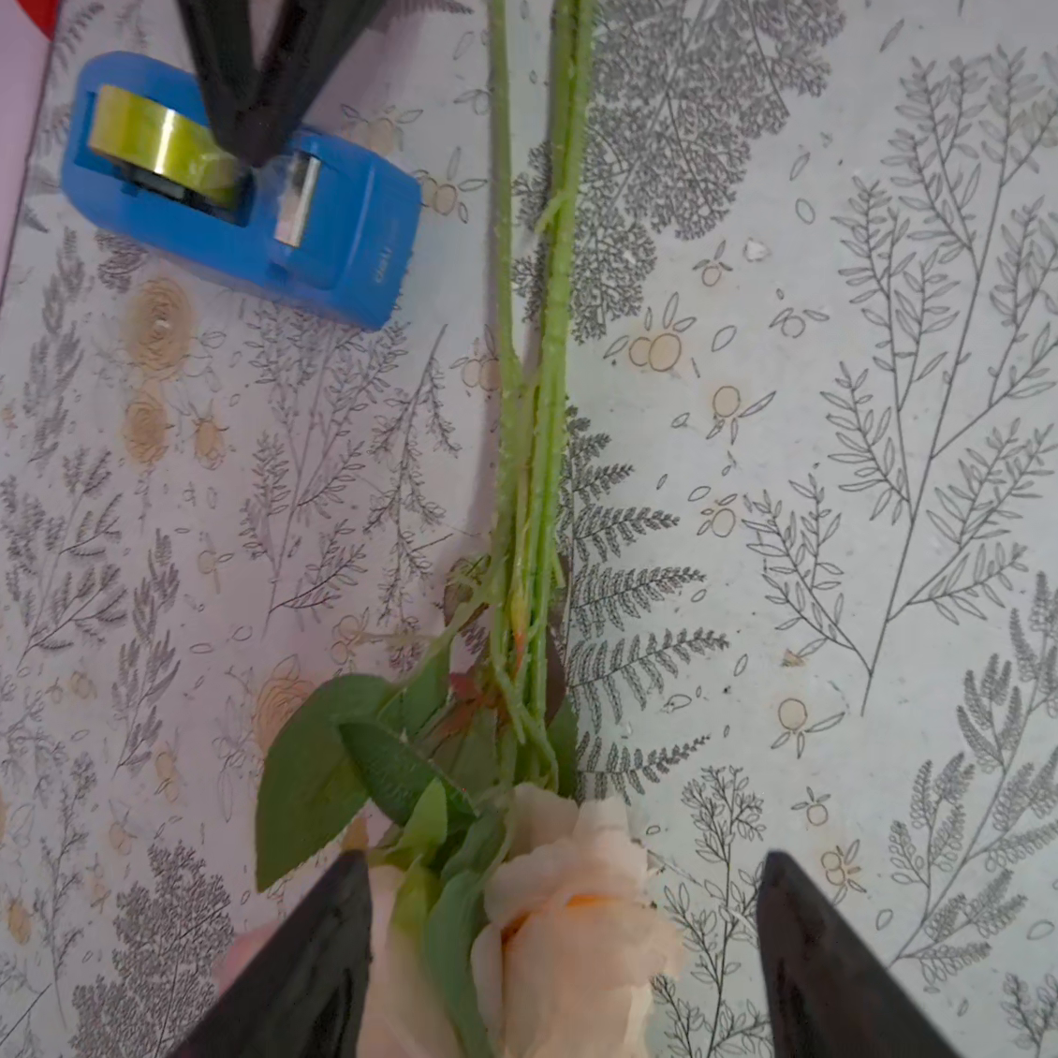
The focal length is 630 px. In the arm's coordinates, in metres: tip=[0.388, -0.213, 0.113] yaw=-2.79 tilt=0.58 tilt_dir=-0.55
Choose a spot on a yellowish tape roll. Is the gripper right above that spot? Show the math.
Yellowish tape roll: at (153, 139)
Going straight down, the gripper lands at: (702, 685)
Gap right in the picture: about -0.147 m
Gap up in the picture: about 0.152 m
Picture right, in the arm's axes = (cos(yaw), sin(yaw)) = (cos(-2.79), sin(-2.79)) = (-0.939, -0.344)
Picture up, in the arm's axes = (-sin(yaw), cos(yaw)) = (0.344, -0.939)
Move = gap right * picture right + gap up * picture up = -0.147 * (-0.939, -0.344) + 0.152 * (0.344, -0.939) = (0.190, -0.092) m
Goal = tip + move = (0.388, -0.213) + (0.190, -0.092) = (0.578, -0.305) m
Length of the move = sqrt(0.190^2 + (-0.092)^2) = 0.211 m
Lined up (within 0.02 m)? 0.211 >= 0.02, so no
